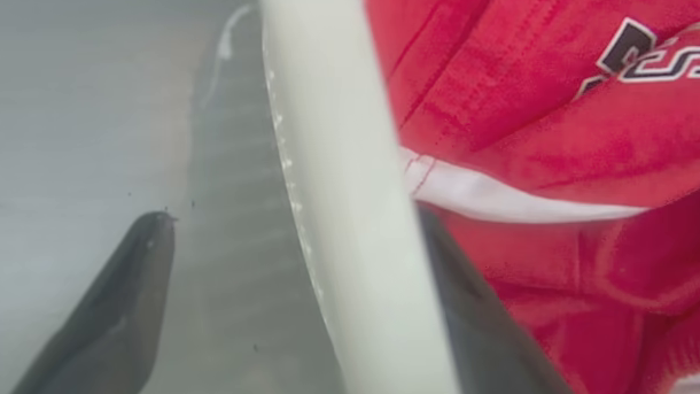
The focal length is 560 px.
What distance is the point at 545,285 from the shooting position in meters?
0.180

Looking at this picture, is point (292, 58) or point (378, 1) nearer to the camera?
point (292, 58)

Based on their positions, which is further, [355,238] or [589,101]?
[589,101]

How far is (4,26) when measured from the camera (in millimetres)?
184

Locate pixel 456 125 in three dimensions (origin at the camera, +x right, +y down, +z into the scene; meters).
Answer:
(0.033, -0.022, 0.179)

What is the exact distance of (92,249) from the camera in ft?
0.632

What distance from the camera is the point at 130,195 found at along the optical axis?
0.196m

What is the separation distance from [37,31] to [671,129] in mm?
204

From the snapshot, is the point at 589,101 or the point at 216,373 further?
the point at 216,373

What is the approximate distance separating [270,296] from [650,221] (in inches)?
4.99

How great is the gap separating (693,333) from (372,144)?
15.3cm

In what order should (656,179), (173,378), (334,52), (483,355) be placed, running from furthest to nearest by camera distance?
(173,378), (656,179), (483,355), (334,52)

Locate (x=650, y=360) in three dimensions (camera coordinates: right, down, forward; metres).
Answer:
(0.091, 0.050, 0.178)

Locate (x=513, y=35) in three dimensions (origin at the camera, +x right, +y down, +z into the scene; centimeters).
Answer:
(4.9, -4.9, 17.3)

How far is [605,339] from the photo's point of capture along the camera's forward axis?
0.182 metres

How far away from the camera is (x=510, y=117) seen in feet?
0.584

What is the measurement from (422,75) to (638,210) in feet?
0.242

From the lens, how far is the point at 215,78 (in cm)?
20.4

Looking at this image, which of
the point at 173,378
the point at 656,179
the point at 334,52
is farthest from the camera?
the point at 173,378

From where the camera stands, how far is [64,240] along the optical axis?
19.0cm

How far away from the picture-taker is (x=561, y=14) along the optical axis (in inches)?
6.75

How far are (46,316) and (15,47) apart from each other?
0.095m

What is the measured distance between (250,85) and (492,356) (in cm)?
15.7
